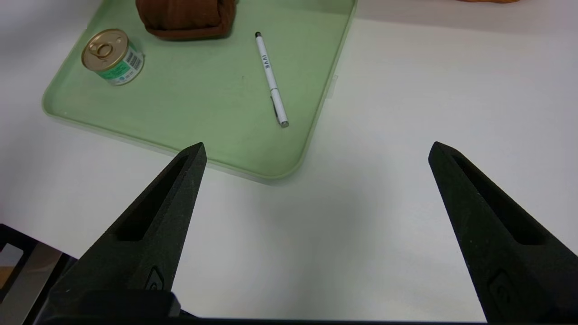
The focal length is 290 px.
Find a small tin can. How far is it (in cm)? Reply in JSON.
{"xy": [113, 58], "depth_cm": 36.1}
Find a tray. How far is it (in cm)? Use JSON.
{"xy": [195, 99], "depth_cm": 35.6}
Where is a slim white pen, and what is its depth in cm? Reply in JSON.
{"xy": [276, 96], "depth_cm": 32.5}
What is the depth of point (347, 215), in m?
0.278
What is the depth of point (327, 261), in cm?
26.8
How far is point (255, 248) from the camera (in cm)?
28.5
